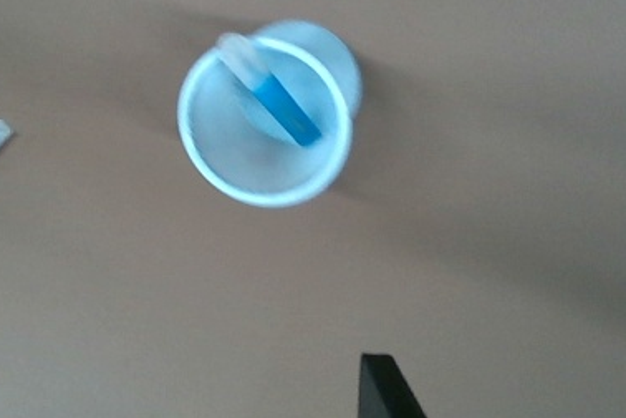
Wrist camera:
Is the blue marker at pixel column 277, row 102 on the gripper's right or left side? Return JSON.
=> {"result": "right"}
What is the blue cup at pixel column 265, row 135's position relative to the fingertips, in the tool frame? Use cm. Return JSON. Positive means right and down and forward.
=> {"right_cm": 4.4, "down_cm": -2.9, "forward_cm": 26.8}
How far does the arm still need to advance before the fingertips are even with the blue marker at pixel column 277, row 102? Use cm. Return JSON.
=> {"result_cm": 19.4}
